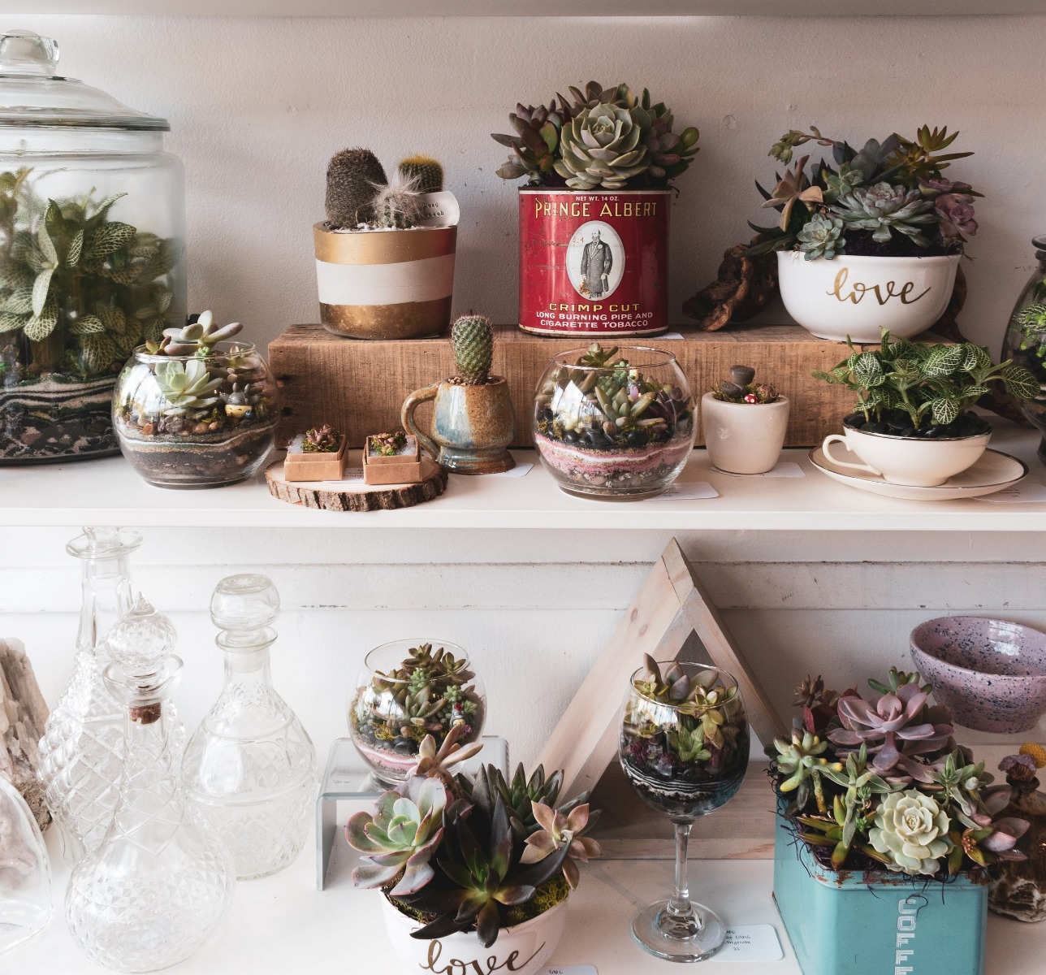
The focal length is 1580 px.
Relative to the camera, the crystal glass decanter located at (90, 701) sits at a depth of 48.6 inches.
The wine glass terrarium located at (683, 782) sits 43.3 inches from the camera.
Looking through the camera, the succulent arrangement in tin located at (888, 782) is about 43.4 inches away.
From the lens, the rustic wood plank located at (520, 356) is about 46.3 inches away.
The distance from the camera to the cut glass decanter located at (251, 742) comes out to 48.6 inches.
